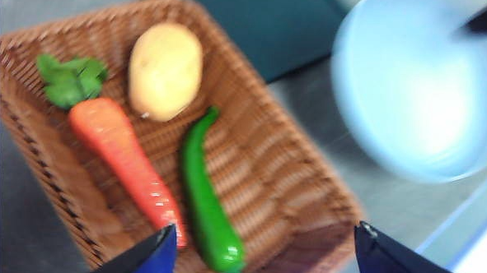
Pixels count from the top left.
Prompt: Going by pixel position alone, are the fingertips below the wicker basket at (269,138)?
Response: Yes.

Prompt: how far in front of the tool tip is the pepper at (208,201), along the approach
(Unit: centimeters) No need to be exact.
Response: 15cm along the approach axis.

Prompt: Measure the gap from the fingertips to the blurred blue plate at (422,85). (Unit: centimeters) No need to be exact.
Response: 32cm away.

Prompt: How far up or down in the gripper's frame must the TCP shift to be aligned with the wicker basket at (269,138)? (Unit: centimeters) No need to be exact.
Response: The gripper should go 3cm down.

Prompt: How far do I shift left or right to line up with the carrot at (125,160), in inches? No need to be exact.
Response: For the carrot at (125,160): 4in left.

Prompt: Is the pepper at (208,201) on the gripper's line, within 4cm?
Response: no

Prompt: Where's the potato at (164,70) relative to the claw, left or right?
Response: I'd say left.

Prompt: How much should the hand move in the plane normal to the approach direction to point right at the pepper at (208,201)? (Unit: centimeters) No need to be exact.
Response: Shift 5cm left and 6cm down.

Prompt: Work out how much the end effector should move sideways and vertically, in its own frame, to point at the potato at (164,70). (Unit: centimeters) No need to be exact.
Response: It's 9cm left and 3cm up.

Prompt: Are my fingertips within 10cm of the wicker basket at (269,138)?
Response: no

